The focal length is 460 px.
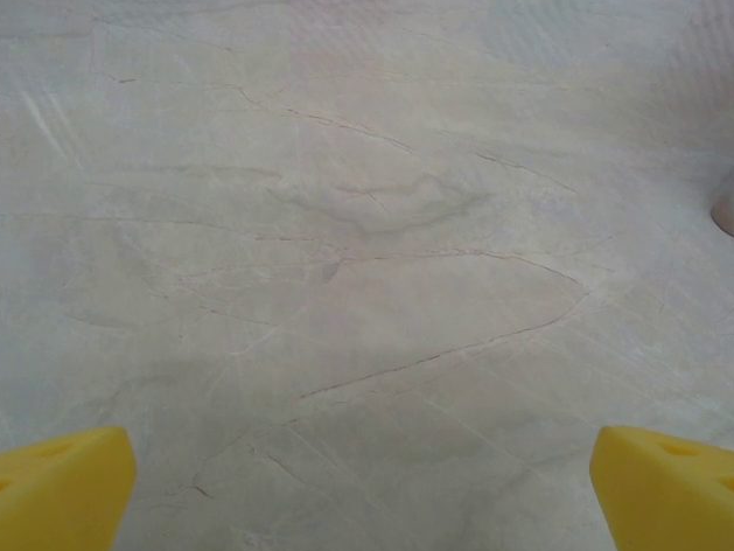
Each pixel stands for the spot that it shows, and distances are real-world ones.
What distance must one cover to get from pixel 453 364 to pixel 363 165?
109mm

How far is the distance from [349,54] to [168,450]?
0.803ft

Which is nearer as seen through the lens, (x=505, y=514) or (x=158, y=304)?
(x=505, y=514)

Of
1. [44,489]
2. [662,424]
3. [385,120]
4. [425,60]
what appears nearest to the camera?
[44,489]

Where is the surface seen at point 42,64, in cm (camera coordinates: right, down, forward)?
(-19.1, -12.4, 26.5)

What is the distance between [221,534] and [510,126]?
22.6 centimetres

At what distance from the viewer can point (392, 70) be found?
27.4 cm

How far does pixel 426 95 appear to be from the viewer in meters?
0.260

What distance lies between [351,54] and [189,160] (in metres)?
0.129

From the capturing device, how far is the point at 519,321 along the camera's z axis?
6.84 inches

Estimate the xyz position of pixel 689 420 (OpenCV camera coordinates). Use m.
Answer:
(0.108, 0.049, 0.153)

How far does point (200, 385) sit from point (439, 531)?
0.088 metres

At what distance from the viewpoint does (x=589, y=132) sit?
9.70 inches

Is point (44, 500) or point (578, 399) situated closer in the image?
point (44, 500)

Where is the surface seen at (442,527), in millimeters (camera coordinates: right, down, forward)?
(22, 73, 131)

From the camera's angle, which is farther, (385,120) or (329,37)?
(329,37)

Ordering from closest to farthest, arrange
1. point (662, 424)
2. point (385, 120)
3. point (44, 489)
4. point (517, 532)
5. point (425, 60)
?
point (44, 489) → point (517, 532) → point (662, 424) → point (385, 120) → point (425, 60)

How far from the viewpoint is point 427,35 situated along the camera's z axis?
30.2 cm

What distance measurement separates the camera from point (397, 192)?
0.696ft

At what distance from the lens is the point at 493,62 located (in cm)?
28.5

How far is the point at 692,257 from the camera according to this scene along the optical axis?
197mm

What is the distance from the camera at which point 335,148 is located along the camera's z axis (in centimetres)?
22.9

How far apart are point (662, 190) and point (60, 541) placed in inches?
10.10
